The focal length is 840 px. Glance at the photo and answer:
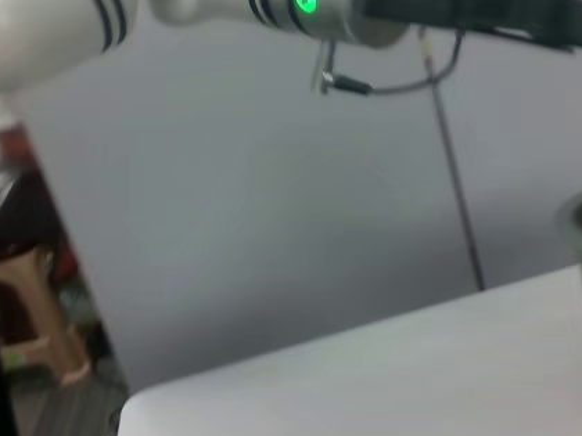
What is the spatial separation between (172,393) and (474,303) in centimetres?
30.5

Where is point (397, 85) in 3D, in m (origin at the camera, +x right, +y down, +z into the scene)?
(0.103, -0.129, 0.816)

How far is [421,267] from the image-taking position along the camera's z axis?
0.896 metres

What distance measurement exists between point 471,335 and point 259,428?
0.211 meters

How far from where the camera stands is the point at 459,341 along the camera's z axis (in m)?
0.767

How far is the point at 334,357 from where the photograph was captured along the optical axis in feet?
2.612

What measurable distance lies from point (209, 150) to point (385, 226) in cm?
20.0

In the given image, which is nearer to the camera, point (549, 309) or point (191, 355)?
point (549, 309)

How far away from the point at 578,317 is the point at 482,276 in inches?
6.39

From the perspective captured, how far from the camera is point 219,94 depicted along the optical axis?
0.806 meters

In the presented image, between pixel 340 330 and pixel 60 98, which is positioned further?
pixel 340 330

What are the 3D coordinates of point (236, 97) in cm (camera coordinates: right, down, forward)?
(-5.3, -11.7, 80.7)

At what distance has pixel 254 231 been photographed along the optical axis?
33.87 inches

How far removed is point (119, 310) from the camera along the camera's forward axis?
0.869 metres

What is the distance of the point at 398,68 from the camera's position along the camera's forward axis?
811 mm

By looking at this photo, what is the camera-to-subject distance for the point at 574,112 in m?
0.845

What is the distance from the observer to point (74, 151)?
2.656 feet

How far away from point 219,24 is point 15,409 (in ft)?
6.888

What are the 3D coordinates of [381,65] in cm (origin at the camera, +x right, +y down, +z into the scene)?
(8.7, -14.6, 80.8)

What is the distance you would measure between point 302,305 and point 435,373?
0.206m
